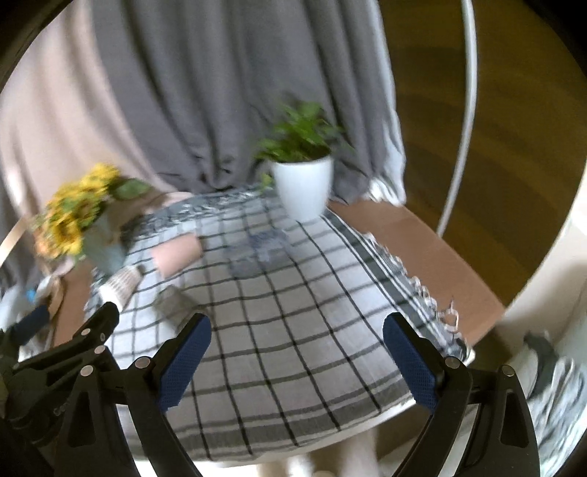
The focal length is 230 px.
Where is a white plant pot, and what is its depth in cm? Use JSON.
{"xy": [302, 184], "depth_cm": 46.5}
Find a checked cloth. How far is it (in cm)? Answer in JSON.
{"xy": [296, 365], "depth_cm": 29.6}
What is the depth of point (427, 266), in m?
0.412
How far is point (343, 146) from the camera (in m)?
0.523
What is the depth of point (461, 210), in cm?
38.6
